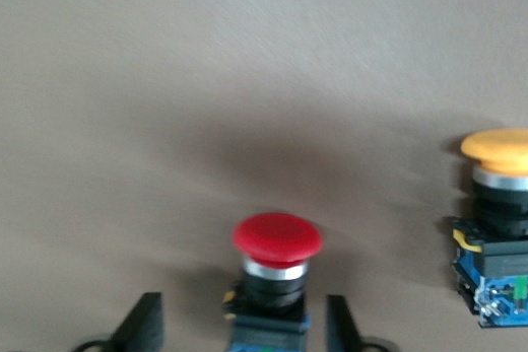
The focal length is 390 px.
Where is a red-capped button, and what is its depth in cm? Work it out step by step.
Location: (277, 239)
Edges: (234, 240), (321, 240)
Size in the image = 321 - 234 = 87 px
Physical size ≈ 3.9 cm
Distance from the camera = focal length × physical size / size in the image = 390 × 3.9 / 87 = 17.5 cm
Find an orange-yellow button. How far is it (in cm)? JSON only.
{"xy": [506, 151], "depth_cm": 15.1}
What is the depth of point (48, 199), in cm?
19.9
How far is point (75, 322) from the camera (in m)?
0.21
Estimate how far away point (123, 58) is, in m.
0.18
